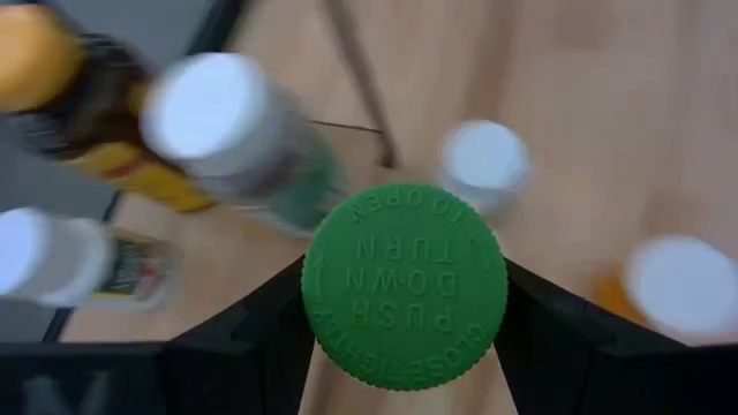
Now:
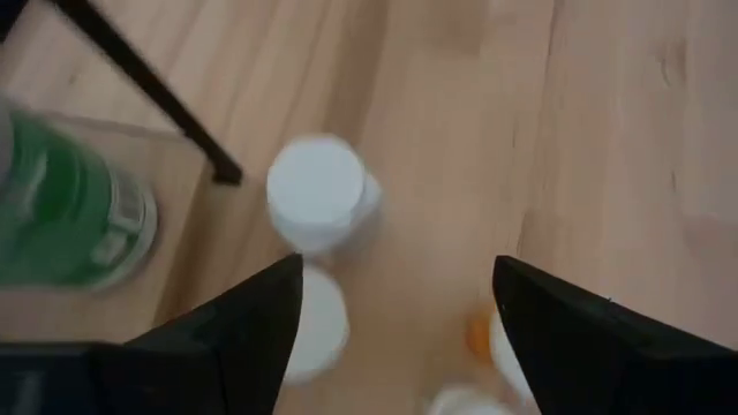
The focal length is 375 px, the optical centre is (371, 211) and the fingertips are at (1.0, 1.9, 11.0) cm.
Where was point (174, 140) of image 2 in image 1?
[356, 127]
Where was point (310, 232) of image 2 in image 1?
[486, 194]
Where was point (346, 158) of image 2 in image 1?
[510, 139]
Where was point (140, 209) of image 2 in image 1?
[344, 177]
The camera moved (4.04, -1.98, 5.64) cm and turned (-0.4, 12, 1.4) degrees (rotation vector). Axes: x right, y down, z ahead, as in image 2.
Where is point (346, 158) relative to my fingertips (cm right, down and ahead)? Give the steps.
Match in image 1: (510, 139)
Lens distortion: small
Corrected for the turn = (510, 139) rotated by (0.4, -12, -1.4) degrees = (424, 138)
Parallax in x = 424 − 346 = 78 px
Pixels from centre = 424 − 371 = 53 px
Depth = (focal length × move right − pixels from centre × move ahead) ÷ parallax = (375 × 4.04 − 53 × 5.64) ÷ 78 = (1515 − 298.92) ÷ 78 = 1216.08 ÷ 78 = 15.6 cm
Right of the camera = (x − centre x) × depth ÷ focal length = (346 − 371) × 15.6 ÷ 375 = -1.0 cm
Down from the camera = (y − centre y) × depth ÷ focal length = (158 − 211) × 15.6 ÷ 375 = -2.2 cm
From the fingertips = (right, down, depth) − fingertips = (-1.0, -2.2, 15.6) − (1.0, 1.9, 11.0) = (-2.0, -4.1, 4.6) cm
Would closing now pinch that exact spot? no
